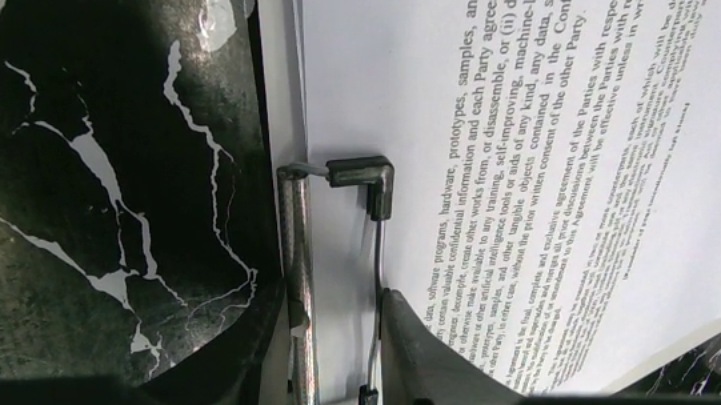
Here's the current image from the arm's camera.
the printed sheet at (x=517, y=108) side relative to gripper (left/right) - Right.
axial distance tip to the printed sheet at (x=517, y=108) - 0.04 meters.
